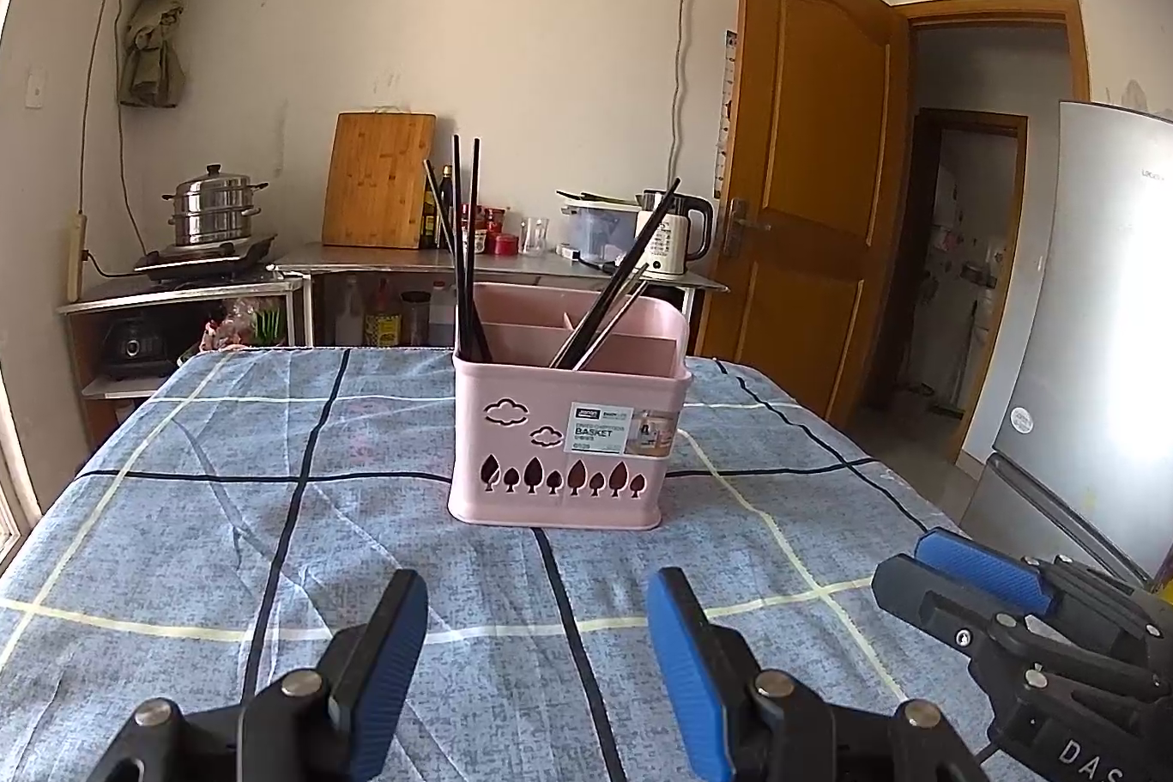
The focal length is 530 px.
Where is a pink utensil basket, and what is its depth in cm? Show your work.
Position in the image: (553, 448)
Opposite edges: (456, 402), (678, 415)
Apparent size = √((678 − 456)² + (415 − 402)²) = 222 px
Real size ≈ 13.6 cm
Distance = focal length × real size / apparent size = 530 × 13.6 / 222 = 32.5 cm
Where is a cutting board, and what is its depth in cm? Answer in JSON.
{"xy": [372, 204], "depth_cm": 141.7}
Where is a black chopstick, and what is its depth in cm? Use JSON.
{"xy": [587, 328], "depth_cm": 32.0}
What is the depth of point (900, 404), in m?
2.92
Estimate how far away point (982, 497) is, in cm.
78.7
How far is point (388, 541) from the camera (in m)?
0.31
